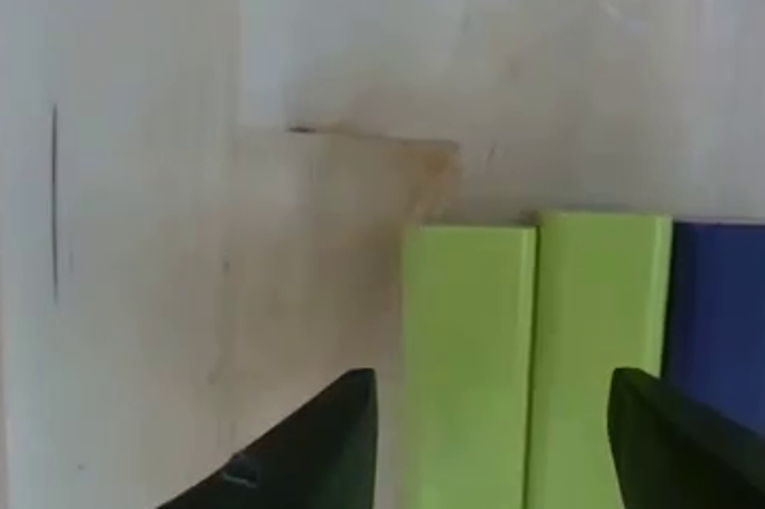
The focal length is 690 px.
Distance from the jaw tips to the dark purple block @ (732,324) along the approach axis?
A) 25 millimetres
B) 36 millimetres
A
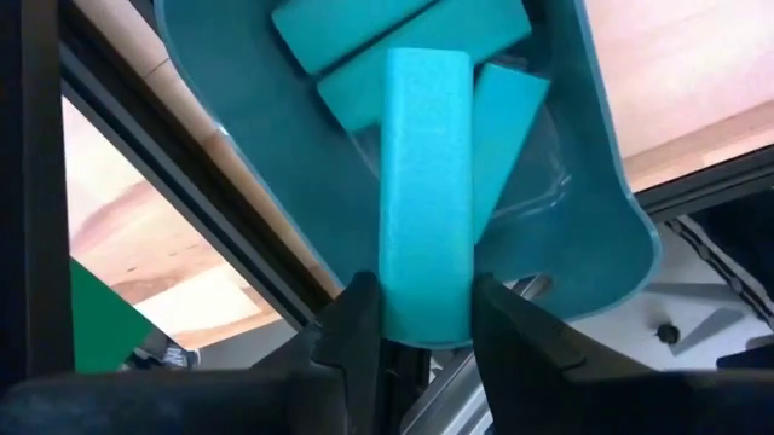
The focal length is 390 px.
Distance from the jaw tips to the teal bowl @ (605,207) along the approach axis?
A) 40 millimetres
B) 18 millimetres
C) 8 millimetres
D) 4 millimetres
A
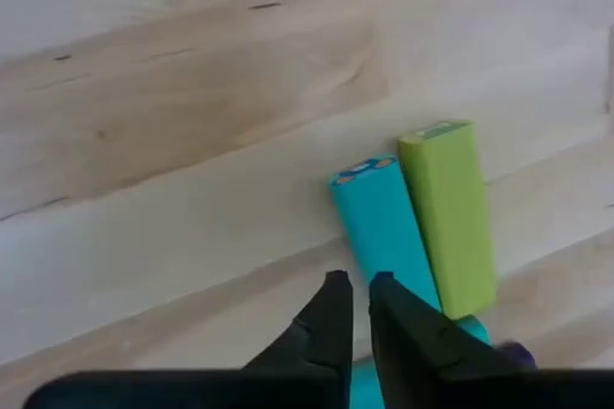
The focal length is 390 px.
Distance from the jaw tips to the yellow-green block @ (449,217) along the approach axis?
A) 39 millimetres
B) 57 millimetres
A
